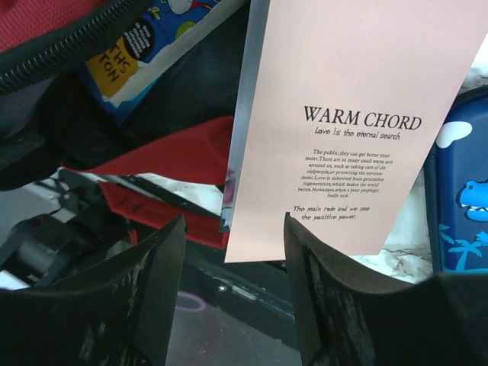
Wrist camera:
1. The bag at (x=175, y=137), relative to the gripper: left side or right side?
left
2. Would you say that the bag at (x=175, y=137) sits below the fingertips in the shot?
no
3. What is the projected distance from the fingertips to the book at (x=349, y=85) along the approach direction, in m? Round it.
0.09 meters
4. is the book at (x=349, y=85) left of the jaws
no
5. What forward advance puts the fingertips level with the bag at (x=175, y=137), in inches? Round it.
4 inches
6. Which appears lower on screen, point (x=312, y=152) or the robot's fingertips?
the robot's fingertips
